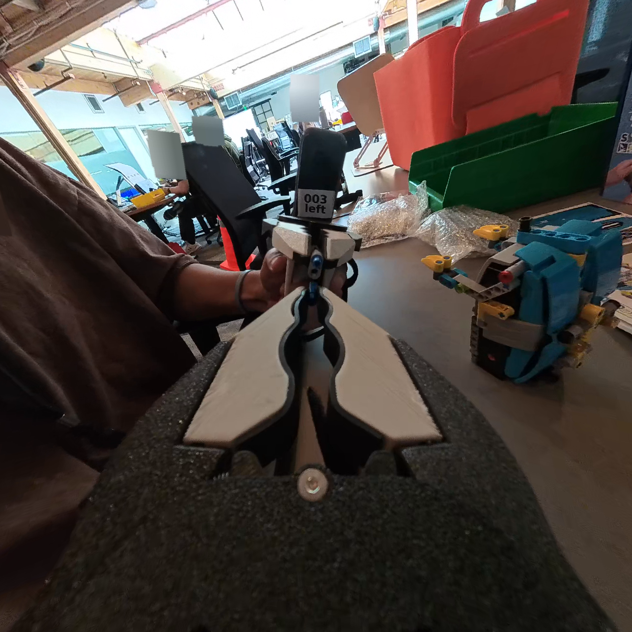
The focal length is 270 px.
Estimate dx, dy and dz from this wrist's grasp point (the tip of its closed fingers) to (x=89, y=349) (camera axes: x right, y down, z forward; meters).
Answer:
(-0.249, 0.052, 0.140)

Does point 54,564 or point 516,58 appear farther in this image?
point 516,58

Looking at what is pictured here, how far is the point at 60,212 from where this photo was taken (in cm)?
29.2

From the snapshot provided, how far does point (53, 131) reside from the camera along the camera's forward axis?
397.7 centimetres

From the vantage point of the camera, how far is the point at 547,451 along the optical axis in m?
0.180

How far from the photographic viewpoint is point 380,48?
194.93 inches

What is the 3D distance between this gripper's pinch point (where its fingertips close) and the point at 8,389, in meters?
0.261

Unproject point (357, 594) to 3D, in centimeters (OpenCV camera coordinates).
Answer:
(0.6, 4.1, 3.9)

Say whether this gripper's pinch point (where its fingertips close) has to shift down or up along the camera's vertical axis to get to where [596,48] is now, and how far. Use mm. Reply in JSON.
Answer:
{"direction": "up", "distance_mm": 835}

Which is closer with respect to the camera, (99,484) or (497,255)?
(99,484)

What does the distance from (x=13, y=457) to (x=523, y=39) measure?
0.905m

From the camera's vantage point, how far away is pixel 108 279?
32.7 cm

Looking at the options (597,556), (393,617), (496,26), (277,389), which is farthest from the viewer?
(496,26)

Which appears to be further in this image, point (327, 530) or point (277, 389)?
point (277, 389)

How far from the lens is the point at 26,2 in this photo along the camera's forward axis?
10.774 feet

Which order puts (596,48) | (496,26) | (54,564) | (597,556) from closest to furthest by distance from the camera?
(597,556) < (54,564) < (496,26) < (596,48)

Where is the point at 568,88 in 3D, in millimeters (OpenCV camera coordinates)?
(513, -463, 538)

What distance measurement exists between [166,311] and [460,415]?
452 millimetres

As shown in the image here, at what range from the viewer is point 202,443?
2.49 inches

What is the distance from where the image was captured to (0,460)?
0.194m

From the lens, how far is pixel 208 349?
54.6 centimetres

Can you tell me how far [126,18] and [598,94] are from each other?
6.416m

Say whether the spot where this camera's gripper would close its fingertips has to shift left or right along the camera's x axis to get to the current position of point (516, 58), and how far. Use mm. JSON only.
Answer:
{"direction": "right", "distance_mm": 376}

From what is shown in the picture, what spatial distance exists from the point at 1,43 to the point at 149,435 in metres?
6.502

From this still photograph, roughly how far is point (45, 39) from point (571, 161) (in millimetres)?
6169

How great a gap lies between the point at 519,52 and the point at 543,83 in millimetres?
84

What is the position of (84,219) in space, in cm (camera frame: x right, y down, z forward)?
(-28.6, -11.9, 32.7)
